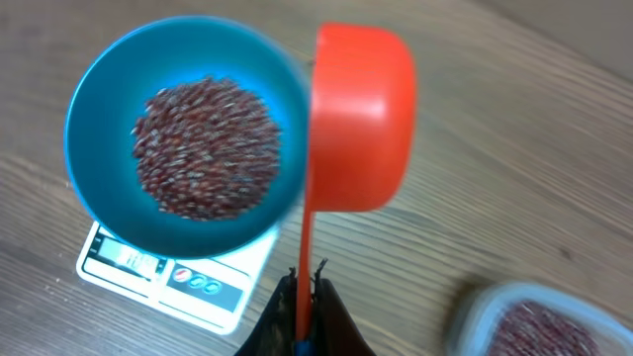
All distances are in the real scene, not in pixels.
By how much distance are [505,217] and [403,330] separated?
0.532ft

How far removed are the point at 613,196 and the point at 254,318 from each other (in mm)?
412

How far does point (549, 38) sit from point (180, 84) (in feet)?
1.32

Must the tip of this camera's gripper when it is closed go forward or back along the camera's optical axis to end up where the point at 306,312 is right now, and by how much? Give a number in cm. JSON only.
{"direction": "back", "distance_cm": 2.2}

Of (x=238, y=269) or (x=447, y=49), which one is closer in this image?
(x=238, y=269)

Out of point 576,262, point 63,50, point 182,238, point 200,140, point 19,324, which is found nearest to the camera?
point 182,238

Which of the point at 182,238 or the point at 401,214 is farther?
the point at 401,214

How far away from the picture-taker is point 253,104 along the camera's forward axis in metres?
0.27

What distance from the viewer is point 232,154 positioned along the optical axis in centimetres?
26.6

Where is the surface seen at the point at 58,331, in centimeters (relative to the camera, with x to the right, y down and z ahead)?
(-23.2, 14.1, 28.9)

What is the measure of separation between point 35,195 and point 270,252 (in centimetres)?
22.6

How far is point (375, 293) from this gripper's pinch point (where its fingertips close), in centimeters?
24.8

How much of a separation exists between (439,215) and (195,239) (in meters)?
0.24

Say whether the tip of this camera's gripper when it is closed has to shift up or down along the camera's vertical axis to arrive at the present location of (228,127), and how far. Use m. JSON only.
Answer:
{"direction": "up", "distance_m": 0.076}

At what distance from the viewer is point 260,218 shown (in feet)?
0.84

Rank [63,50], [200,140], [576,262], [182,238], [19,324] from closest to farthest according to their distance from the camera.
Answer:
[182,238], [200,140], [19,324], [63,50], [576,262]

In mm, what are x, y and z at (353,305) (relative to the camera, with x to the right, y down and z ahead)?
(39, 127, 317)

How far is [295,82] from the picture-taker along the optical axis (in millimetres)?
227

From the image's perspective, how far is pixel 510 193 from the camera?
34.4cm

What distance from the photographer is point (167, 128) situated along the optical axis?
0.26 m

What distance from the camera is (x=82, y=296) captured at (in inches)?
11.56

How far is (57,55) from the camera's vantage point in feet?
1.02

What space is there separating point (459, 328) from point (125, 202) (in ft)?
1.01

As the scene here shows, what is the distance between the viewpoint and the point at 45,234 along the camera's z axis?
0.29 meters

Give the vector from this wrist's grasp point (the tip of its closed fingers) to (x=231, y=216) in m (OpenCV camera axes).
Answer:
(-0.068, -0.002, 0.172)

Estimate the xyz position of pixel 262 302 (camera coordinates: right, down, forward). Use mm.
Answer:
(-49, 121, 309)
